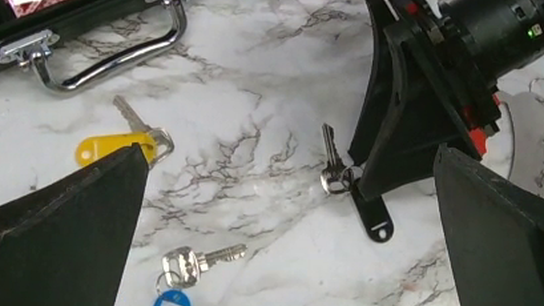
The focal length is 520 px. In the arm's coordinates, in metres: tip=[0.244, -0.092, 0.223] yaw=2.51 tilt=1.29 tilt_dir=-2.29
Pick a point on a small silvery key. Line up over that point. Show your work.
Small silvery key: pixel (161, 136)
Where the gripper would land: (202, 247)
Offset right in the picture ≈ -0.034 m
Offset up in the picture ≈ 0.070 m
Picture right, in the arm's axes = (cos(yaw), sin(yaw)) = (cos(2.51), sin(2.51)) = (-0.807, 0.590)
Picture up, in the arm's axes = (-sin(yaw), cos(yaw)) = (-0.590, -0.807)
Move = offset right × picture right + offset up × picture up = -0.034 × (-0.807, 0.590) + 0.070 × (-0.590, -0.807) = (-0.014, -0.077) m
New position = tip + move = (0.244, -0.092) + (-0.014, -0.077) = (0.230, -0.169) m
Distance to move = √((-0.014)² + (-0.077)²) = 0.078 m
Lined up to begin with (within 0.02 m)? 0.078 ≥ 0.02, so no
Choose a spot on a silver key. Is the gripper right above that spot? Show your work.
Silver key: pixel (184, 265)
Where the gripper would land: (202, 247)
Offset right in the picture ≈ -0.012 m
Offset up in the picture ≈ -0.011 m
Picture right, in the arm's axes = (cos(yaw), sin(yaw)) = (cos(2.51), sin(2.51)) = (-0.807, 0.590)
Picture up, in the arm's axes = (-sin(yaw), cos(yaw)) = (-0.590, -0.807)
Move = offset right × picture right + offset up × picture up = -0.012 × (-0.807, 0.590) + (-0.011) × (-0.590, -0.807) = (0.016, 0.002) m
New position = tip + move = (0.244, -0.092) + (0.016, 0.002) = (0.260, -0.090) m
Distance to move = √(0.016² + 0.002²) = 0.016 m
Lined up (within 0.02 m)? 0.016 < 0.02, so yes
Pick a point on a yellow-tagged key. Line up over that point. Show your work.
Yellow-tagged key: pixel (99, 143)
Where the gripper would land: (202, 247)
Offset right in the picture ≈ -0.072 m
Offset up in the picture ≈ 0.061 m
Picture right, in the arm's axes = (cos(yaw), sin(yaw)) = (cos(2.51), sin(2.51)) = (-0.807, 0.590)
Picture up, in the arm's axes = (-sin(yaw), cos(yaw)) = (-0.590, -0.807)
Move = offset right × picture right + offset up × picture up = -0.072 × (-0.807, 0.590) + 0.061 × (-0.590, -0.807) = (0.022, -0.092) m
New position = tip + move = (0.244, -0.092) + (0.022, -0.092) = (0.266, -0.184) m
Distance to move = √(0.022² + (-0.092)²) = 0.095 m
Lined up to begin with (within 0.02 m)? 0.095 ≥ 0.02, so no
